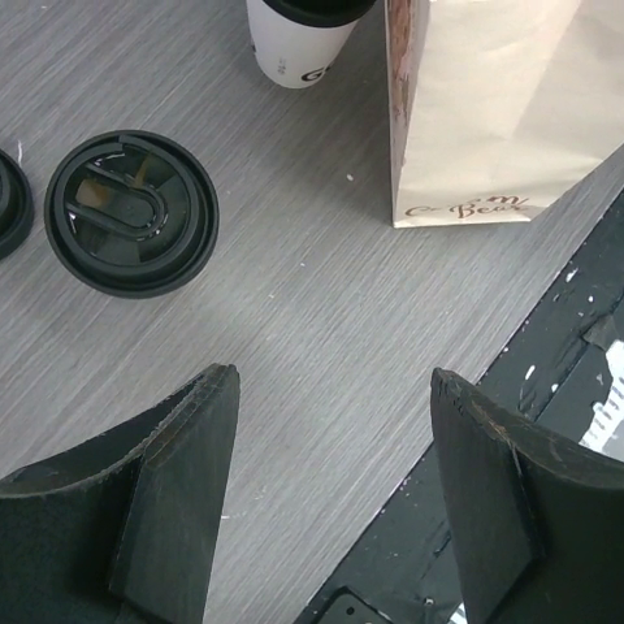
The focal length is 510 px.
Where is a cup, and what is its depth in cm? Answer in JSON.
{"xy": [298, 35], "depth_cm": 31.6}
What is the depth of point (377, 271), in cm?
41.2
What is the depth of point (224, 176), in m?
0.39
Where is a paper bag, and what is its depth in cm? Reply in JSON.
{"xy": [515, 94], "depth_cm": 22.4}
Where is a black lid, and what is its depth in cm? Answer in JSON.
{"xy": [130, 200], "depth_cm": 26.1}
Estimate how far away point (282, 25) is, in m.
0.31
